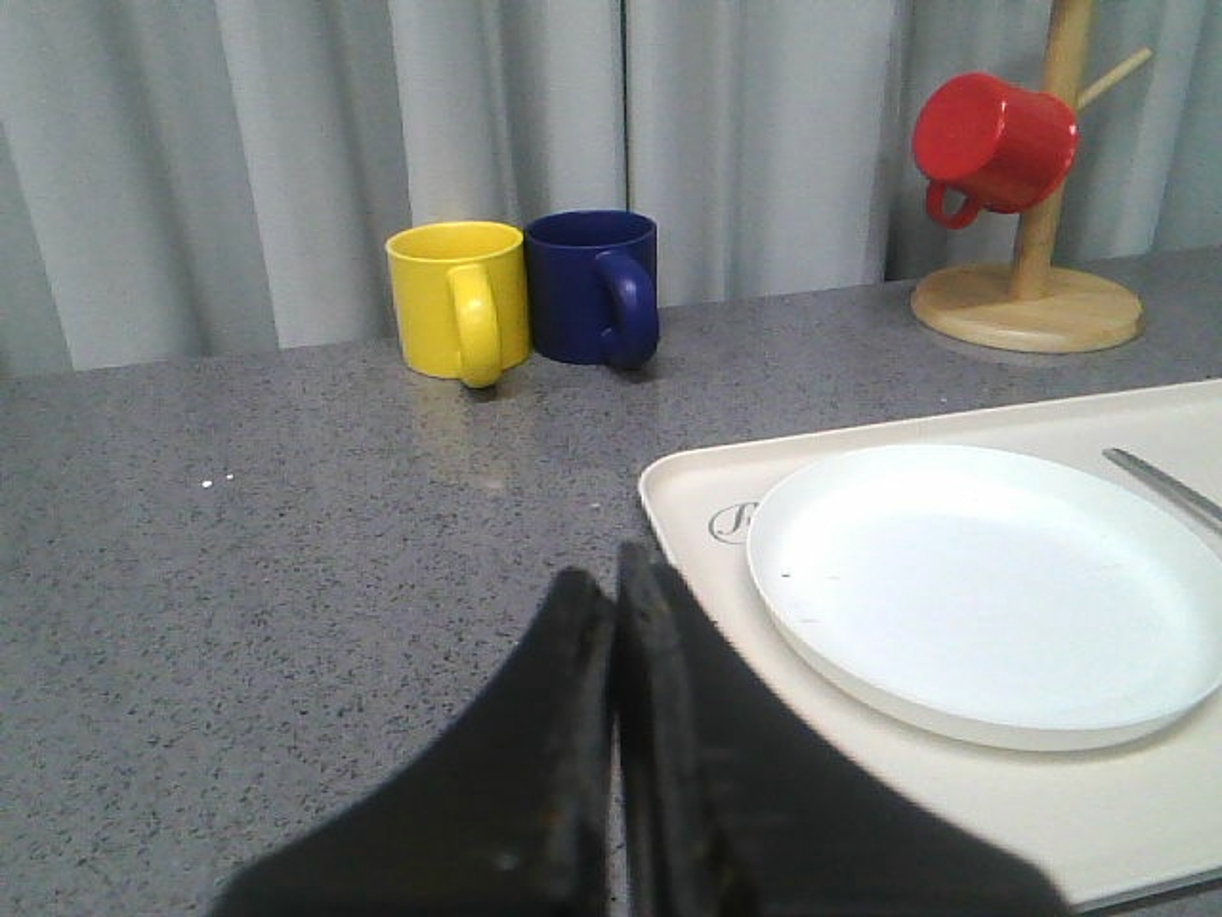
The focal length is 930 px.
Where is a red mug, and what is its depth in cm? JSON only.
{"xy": [995, 142], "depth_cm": 53.9}
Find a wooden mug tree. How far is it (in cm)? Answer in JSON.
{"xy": [1033, 306], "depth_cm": 64.6}
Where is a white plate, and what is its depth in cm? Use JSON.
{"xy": [995, 597], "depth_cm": 38.7}
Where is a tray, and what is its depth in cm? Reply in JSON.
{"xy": [1121, 822], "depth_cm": 29.1}
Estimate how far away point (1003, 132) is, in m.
0.538
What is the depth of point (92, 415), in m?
0.589
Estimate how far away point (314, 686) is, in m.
0.362
